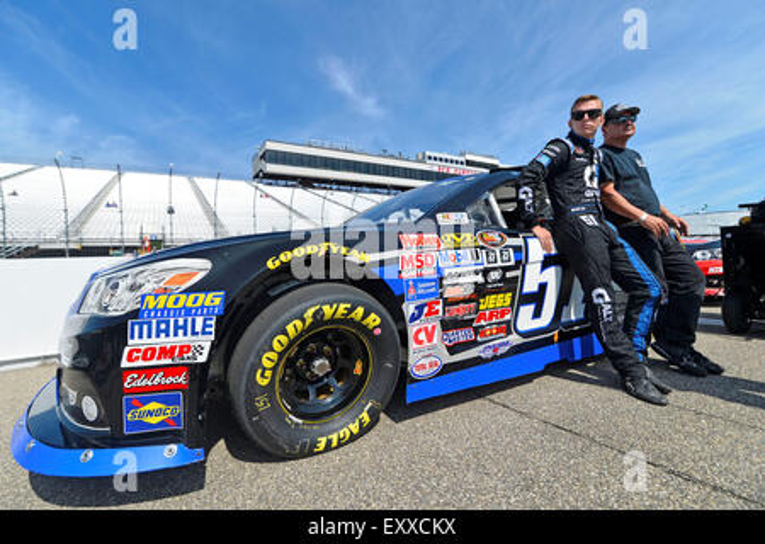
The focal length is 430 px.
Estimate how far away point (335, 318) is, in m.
1.83
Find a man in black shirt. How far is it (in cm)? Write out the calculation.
Location: (594, 245)
Edges: (556, 140), (648, 402)
Apparent size = √((648 - 556)² + (402 - 140)²) = 278 px
Physical size ≈ 162.4 cm
Distance = focal length · physical size / apparent size = 430 · 162.4 / 278 = 251.2 cm
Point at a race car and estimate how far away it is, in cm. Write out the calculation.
Location: (303, 332)
Edges: (17, 424), (563, 260)
Apparent size = √((563 - 17)² + (424 - 260)²) = 570 px
Physical size ≈ 244.9 cm
Distance = focal length · physical size / apparent size = 430 · 244.9 / 570 = 184.7 cm
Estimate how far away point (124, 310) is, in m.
1.64
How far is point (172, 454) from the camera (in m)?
1.61
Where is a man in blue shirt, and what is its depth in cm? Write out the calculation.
Location: (651, 240)
Edges: (607, 111), (699, 373)
Apparent size = √((699 - 607)² + (373 - 111)²) = 278 px
Physical size ≈ 178.4 cm
Distance = focal length · physical size / apparent size = 430 · 178.4 / 278 = 275.9 cm
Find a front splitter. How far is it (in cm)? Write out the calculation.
Location: (84, 459)
Edges: (12, 434), (203, 459)
Apparent size = √((203 - 12)² + (459 - 434)²) = 193 px
Physical size ≈ 70.9 cm
Distance = focal length · physical size / apparent size = 430 · 70.9 / 193 = 158.0 cm
